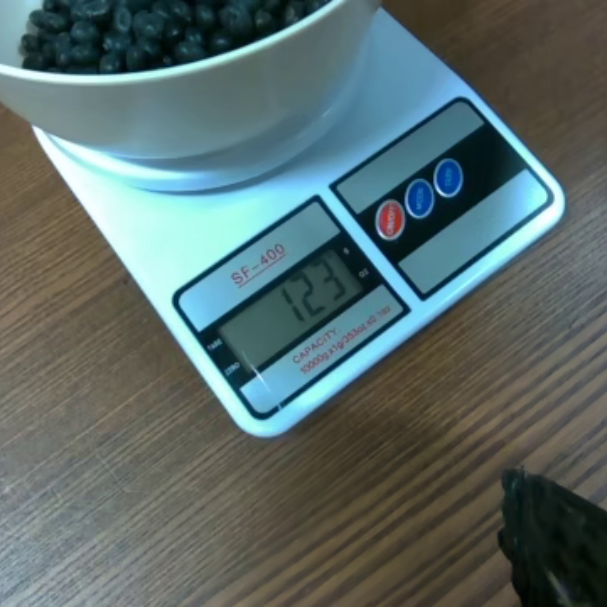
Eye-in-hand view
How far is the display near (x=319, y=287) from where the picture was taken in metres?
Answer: 0.198
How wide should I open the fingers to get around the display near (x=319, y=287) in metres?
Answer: 0.021
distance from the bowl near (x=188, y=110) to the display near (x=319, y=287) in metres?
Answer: 0.081
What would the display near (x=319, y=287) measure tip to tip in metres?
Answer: 0.051
